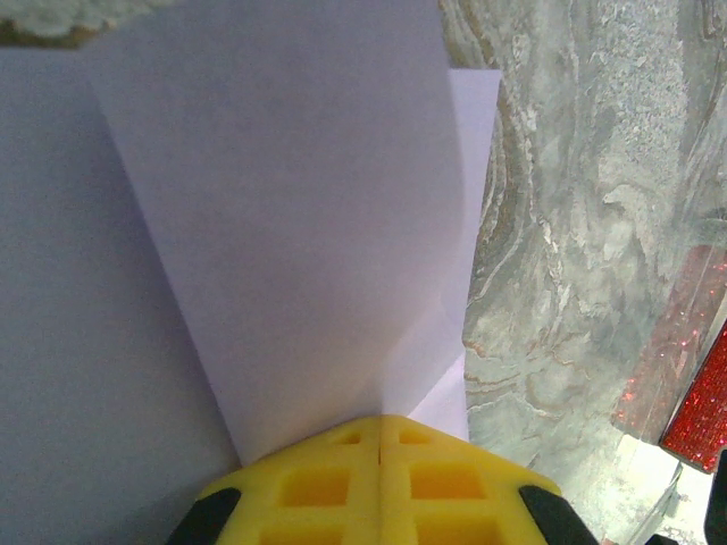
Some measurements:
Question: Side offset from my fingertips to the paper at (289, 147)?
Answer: left 1.2 centimetres

